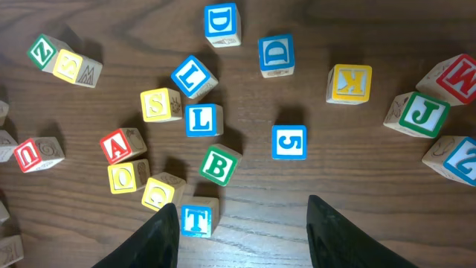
### Quick one: lateral offset from the jaws to the blue-bordered cube at (290,135)?
48 millimetres to the right

### How should the TCP move, along its own three axes, to reach the blue-rimmed cube at (275,45)?
35 millimetres to the right, 52 millimetres up and 156 millimetres forward

### Along the line the hand is pointing, how far ahead of the fingertips does the blue-bordered cube at (290,135) lie?
122 millimetres

